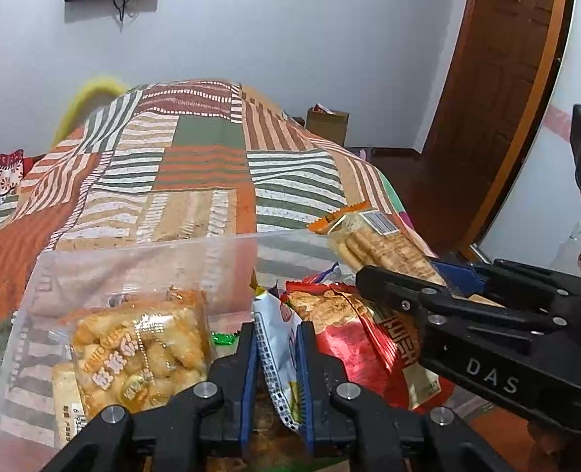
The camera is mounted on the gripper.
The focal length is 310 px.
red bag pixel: column 360, row 332
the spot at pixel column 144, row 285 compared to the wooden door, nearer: spot at pixel column 144, row 285
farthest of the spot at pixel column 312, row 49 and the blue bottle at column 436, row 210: no blue bottle in this image
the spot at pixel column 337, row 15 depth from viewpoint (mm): 1274
